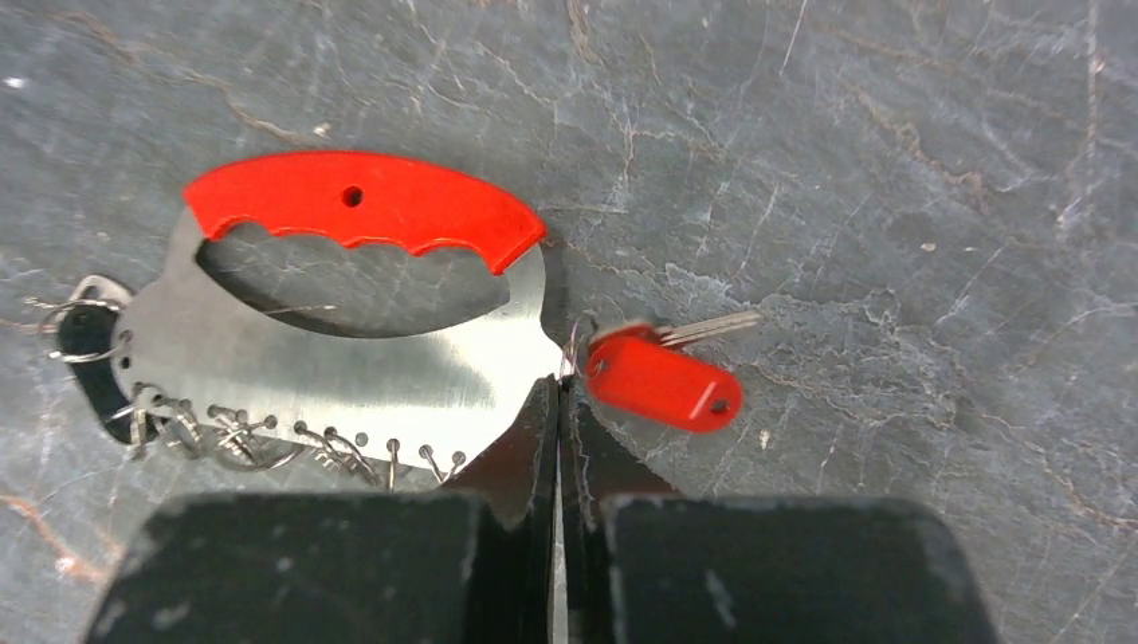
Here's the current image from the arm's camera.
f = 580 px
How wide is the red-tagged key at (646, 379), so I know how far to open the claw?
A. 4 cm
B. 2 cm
B
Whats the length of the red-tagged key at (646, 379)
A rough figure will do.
5 cm
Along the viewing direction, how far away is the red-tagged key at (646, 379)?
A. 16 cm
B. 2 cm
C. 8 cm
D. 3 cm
A
